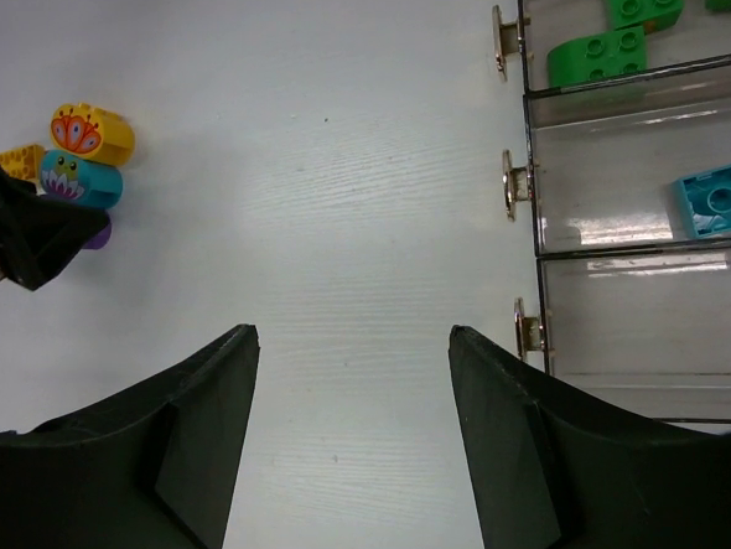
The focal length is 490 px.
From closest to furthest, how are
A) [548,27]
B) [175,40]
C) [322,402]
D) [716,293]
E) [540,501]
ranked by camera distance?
[540,501] → [716,293] → [548,27] → [322,402] → [175,40]

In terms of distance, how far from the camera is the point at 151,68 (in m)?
0.393

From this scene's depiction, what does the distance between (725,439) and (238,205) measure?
0.355m

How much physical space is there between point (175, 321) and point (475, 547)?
27.2cm

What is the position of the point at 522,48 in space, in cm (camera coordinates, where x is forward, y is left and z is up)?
(25.9, -8.3, 12.0)

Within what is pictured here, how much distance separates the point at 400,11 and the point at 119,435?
1.066 ft

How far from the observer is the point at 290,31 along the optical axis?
0.348 m

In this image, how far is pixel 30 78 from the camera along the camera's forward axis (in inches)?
17.53

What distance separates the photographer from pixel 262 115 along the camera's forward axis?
35.7 cm

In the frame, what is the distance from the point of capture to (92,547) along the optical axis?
0.063 meters

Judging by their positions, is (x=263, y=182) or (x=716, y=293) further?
(x=263, y=182)

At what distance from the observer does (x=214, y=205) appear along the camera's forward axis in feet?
1.227

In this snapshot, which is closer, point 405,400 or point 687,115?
point 687,115

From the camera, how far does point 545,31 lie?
28.8cm

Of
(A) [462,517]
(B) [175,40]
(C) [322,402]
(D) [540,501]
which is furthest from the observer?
(B) [175,40]

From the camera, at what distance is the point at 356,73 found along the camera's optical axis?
331 mm

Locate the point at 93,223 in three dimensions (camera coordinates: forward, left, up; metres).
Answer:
(0.370, 0.211, 0.039)

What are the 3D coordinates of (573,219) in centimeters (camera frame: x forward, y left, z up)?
(28.6, -12.1, 3.2)

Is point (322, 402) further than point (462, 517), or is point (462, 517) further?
point (322, 402)

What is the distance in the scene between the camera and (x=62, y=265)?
1.152 ft

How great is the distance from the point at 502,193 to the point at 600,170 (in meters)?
0.055

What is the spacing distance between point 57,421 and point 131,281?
1.179 feet

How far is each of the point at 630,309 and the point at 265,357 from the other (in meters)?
0.241
